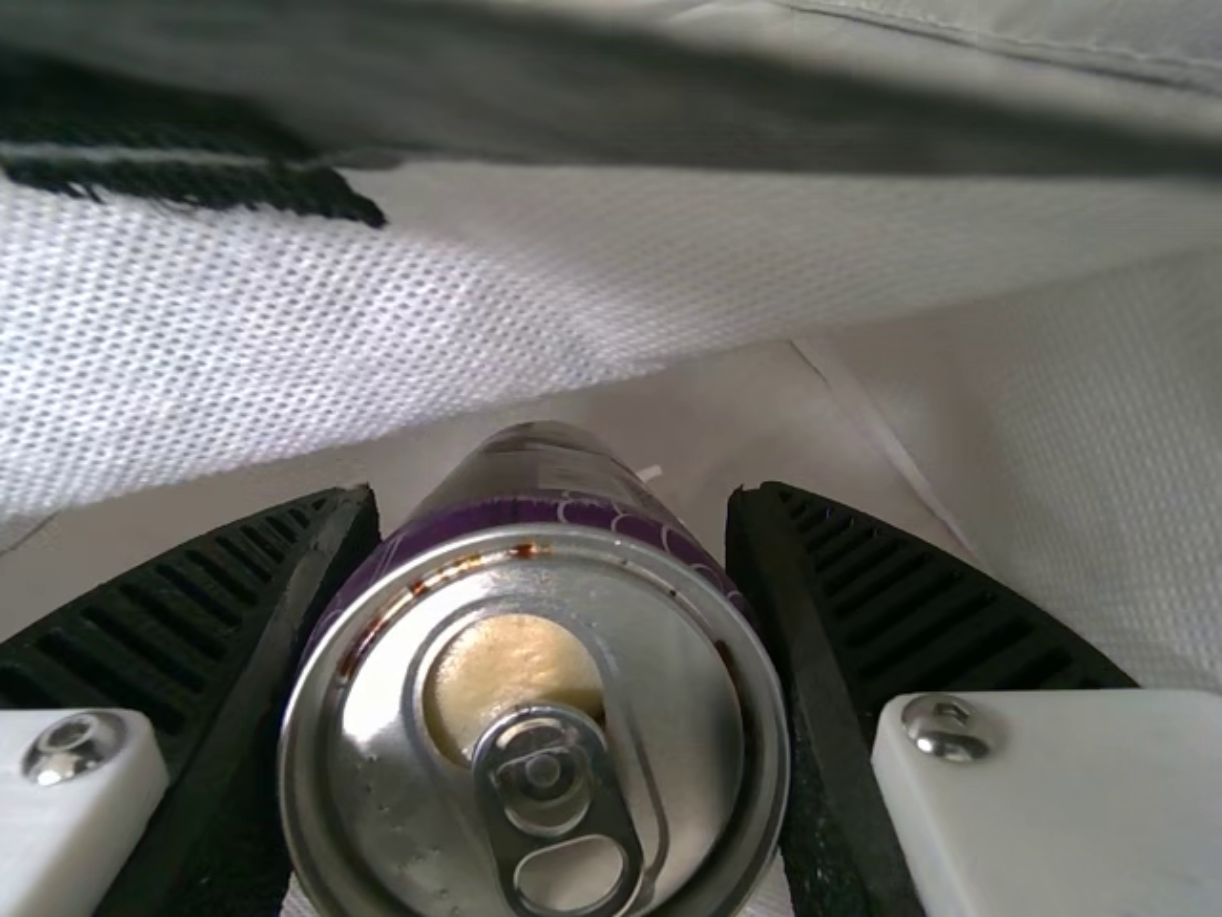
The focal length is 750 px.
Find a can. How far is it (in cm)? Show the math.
Pixel: (676, 679)
Opposite edges: (298, 669), (774, 669)
Apparent size = 774 - 298 = 476 px
Actual size ≈ 5.0 cm
Distance from the camera = focal length × actual size / apparent size = 750 × 5.0 / 476 = 7.9 cm
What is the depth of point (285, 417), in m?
0.078
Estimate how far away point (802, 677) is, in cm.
7.8
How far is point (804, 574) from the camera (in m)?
0.093
